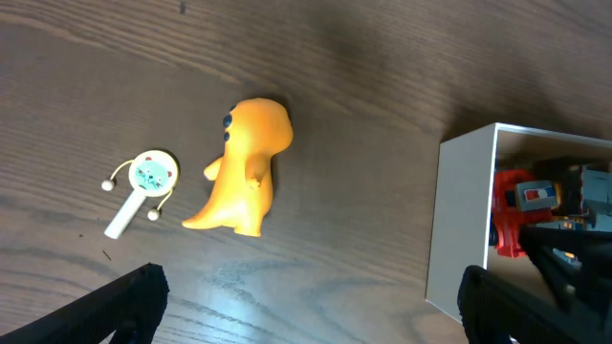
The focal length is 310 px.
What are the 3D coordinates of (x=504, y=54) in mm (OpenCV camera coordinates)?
(252, -151, 396)

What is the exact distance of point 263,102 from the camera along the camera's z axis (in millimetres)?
308

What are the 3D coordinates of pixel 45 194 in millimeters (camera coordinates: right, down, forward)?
(-283, 24, 329)

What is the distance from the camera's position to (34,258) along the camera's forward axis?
323 millimetres

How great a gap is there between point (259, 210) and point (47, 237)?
23.5cm

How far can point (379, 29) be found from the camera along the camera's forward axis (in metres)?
0.383

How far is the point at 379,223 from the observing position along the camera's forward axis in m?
0.360

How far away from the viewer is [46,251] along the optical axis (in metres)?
0.324

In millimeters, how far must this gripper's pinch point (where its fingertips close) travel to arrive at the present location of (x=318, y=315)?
279

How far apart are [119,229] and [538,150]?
0.454 metres

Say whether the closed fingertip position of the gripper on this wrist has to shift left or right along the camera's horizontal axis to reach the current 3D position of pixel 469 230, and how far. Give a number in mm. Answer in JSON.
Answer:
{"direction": "right", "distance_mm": 150}

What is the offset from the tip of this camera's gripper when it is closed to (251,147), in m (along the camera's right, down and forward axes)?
(-0.053, -0.057, 0.199)

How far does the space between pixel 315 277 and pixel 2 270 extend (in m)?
0.326

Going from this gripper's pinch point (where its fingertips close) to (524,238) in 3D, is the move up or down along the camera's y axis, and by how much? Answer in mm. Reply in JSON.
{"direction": "down", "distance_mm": 24}

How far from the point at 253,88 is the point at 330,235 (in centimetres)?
19.1

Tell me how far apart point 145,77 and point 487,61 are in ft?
1.367

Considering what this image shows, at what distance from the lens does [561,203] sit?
32.8 centimetres

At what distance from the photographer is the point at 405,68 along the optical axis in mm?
382

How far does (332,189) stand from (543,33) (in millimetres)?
350

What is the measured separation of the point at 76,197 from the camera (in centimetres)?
33.2

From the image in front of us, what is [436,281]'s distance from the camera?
13.37 inches

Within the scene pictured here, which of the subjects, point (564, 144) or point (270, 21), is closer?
point (564, 144)

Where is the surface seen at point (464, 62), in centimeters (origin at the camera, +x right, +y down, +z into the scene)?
(19.6, -13.9, 39.0)

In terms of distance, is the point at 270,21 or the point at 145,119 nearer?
the point at 145,119

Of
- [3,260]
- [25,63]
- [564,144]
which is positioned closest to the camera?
[564,144]

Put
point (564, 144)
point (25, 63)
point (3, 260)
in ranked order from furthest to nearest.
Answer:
point (25, 63) → point (3, 260) → point (564, 144)
